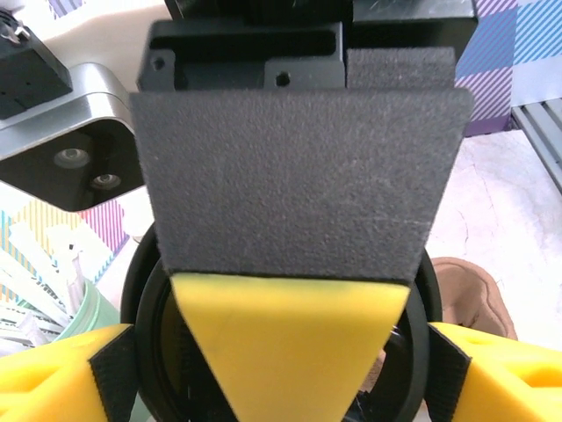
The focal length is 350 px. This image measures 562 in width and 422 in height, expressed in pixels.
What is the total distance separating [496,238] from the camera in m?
0.410

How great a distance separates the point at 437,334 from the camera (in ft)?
0.271

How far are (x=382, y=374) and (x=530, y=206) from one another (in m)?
0.448

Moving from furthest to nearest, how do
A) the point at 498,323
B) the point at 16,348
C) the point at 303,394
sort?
1. the point at 16,348
2. the point at 498,323
3. the point at 303,394

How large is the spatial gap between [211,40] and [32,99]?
5.6cm

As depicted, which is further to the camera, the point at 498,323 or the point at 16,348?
the point at 16,348

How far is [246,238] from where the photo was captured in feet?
0.170

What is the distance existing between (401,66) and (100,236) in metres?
0.705

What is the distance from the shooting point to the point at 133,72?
4.21 inches

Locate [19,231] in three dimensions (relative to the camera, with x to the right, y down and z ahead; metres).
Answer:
(-0.262, 0.020, 0.349)

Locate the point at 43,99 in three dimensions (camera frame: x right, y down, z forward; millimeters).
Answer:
(-63, -31, 93)

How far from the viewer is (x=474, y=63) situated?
569 millimetres

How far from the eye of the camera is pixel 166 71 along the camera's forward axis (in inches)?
2.65

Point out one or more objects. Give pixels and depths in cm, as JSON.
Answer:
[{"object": "lid", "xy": [147, 360], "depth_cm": 8.9}]

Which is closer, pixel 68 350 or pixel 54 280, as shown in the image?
pixel 68 350

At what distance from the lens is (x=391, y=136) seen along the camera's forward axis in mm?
51

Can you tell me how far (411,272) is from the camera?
4.9cm

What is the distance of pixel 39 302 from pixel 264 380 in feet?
1.261
